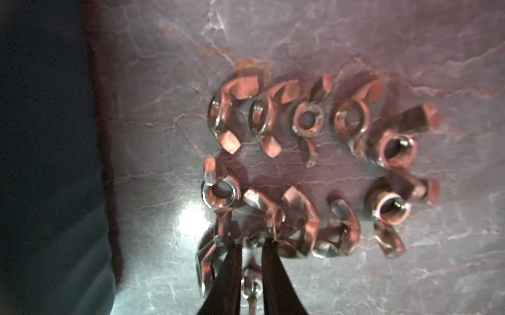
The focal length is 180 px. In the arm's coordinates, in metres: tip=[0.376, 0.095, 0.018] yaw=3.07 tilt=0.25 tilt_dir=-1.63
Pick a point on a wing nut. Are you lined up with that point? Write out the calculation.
Wing nut: pixel (251, 289)
Where the gripper would land: (250, 247)
Error right in the image: about 0.001 m
Error up in the image: about -0.025 m
Image right, in the arm's axes = (cos(yaw), sin(yaw)) = (cos(3.07), sin(3.07)) = (-0.997, 0.072)
Image up, in the arm's axes = (-sin(yaw), cos(yaw)) = (-0.072, -0.997)
Move = error right * image right + error up * image up = 0.001 * (-0.997, 0.072) + (-0.025) * (-0.072, -0.997) = (0.001, 0.025) m
Goal = tip + move = (0.376, 0.095) + (0.001, 0.025) = (0.377, 0.120) m
Length of the move = sqrt(0.001^2 + 0.025^2) = 0.025 m
Lined up (within 0.02 m)? 0.025 >= 0.02, so no
